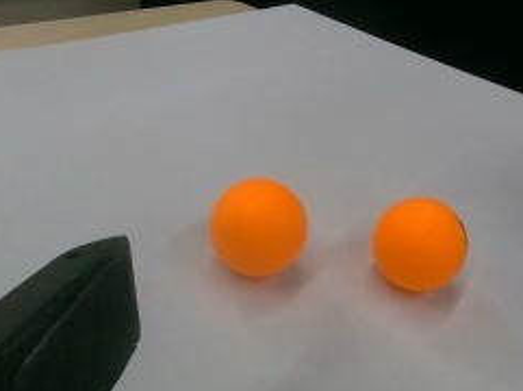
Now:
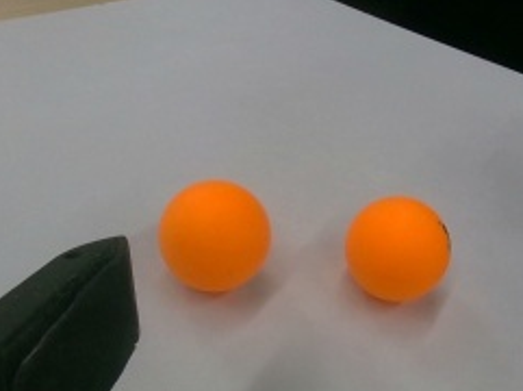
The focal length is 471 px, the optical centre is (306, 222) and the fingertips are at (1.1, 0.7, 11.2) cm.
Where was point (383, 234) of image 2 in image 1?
[407, 230]
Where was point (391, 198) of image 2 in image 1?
[415, 199]
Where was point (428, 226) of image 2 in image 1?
[448, 224]
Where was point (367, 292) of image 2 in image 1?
[392, 282]
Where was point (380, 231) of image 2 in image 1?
[405, 227]
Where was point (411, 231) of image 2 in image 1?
[432, 228]
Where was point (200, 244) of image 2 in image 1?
[248, 232]
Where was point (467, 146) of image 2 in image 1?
[483, 160]
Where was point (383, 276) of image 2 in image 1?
[406, 268]
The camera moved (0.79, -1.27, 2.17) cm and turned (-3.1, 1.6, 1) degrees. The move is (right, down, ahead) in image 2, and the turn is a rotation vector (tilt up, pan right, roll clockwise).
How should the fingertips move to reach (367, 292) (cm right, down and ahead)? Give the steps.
In image 1: (392, 282)
Lens distortion: small
Without the rotation = (392, 282) rotated by (3.1, -1.6, -1) degrees = (379, 255)
Disparity in y = 255 − 292 = -37 px
Pixels from centre = 255 − 222 = 33 px
Depth = (focal length × move down − pixels from centre × move ahead) ÷ disparity = (471 × (-1.27) − 33 × 2.17) ÷ (-37) = (-598.17 − 71.61) ÷ (-37) = -669.78 ÷ (-37) = 18.1 cm
Right of the camera = (x − centre x) × depth ÷ focal length = (367 − 306) × 18.1 ÷ 471 = 2.3 cm
Down from the camera = (y − centre y) × depth ÷ focal length = (292 − 222) × 18.1 ÷ 471 = 2.7 cm
From the fingertips = (right, down, depth) − fingertips = (2.3, 2.7, 18.1) − (1.1, 0.7, 11.2) = (1.2, 2.0, 6.9) cm
If I closed now, would that point be between the fingertips? no
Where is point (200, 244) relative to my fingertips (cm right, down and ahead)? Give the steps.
In image 1: (248, 232)
Lens distortion: small
Without the rotation = (248, 232) rotated by (3.1, -1.6, -1) degrees = (235, 208)
Disparity in y = 208 − 244 = -36 px
Pixels from centre = 208 − 222 = -14 px
Depth = (focal length × move down − pixels from centre × move ahead) ÷ disparity = (471 × (-1.27) − (-14) × 2.17) ÷ (-36) = (-598.17 − (-30.38)) ÷ (-36) = -567.79 ÷ (-36) = 15.8 cm
Right of the camera = (x − centre x) × depth ÷ focal length = (200 − 306) × 15.8 ÷ 471 = -3.6 cm
Down from the camera = (y − centre y) × depth ÷ focal length = (244 − 222) × 15.8 ÷ 471 = 0.7 cm
From the fingertips = (right, down, depth) − fingertips = (-3.6, 0.7, 15.8) − (1.1, 0.7, 11.2) = (-4.7, 0.0, 4.6) cm
If I closed now, would that point be between the fingertips? no
